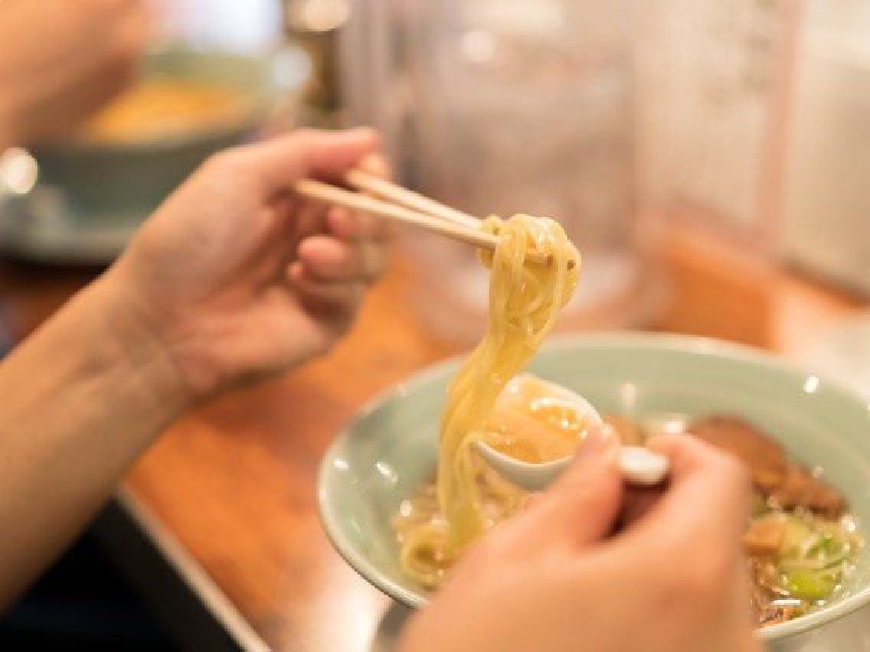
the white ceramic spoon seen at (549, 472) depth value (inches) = 24.1
